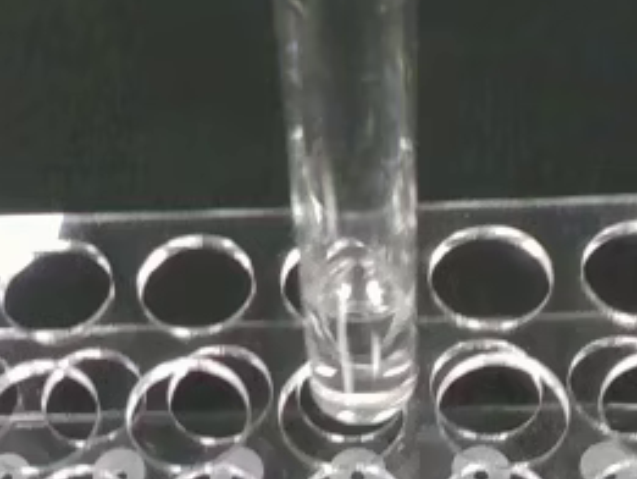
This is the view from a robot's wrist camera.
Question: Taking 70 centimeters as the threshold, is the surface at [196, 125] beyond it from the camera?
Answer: no

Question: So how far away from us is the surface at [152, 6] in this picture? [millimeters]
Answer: 389 millimeters

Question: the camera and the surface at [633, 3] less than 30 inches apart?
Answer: yes

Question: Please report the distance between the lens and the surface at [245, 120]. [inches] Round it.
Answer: 14 inches

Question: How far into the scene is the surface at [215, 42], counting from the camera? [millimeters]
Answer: 379 millimeters

